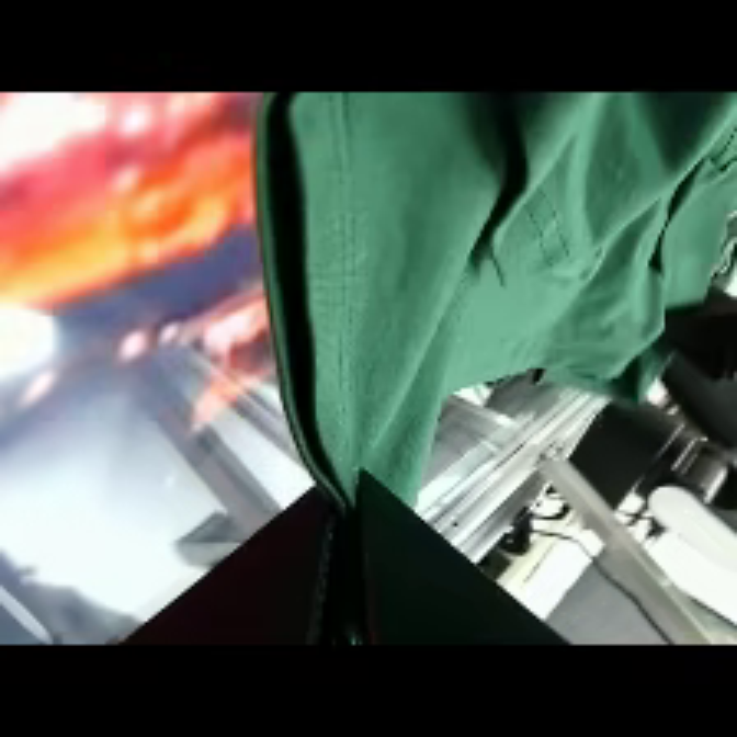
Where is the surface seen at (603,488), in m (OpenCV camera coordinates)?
(0.272, 0.113, 0.828)

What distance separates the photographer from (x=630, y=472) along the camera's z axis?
2.633 ft

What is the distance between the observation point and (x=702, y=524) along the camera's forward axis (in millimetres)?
795

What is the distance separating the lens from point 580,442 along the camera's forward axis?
824mm

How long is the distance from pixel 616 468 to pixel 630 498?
4.0 cm

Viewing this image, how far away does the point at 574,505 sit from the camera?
66.9cm

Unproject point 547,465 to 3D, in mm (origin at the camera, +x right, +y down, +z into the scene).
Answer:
(177, 73, 686)

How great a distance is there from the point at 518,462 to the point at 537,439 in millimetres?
34

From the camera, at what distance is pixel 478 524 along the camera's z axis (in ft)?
2.218

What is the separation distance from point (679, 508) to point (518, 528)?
16.4cm

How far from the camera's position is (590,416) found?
2.570 ft

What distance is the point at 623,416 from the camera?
0.803m

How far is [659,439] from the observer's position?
0.787 m

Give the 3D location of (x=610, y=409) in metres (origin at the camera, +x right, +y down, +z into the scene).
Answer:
(0.273, 0.029, 0.808)

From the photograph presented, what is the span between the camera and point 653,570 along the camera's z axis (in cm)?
62.1
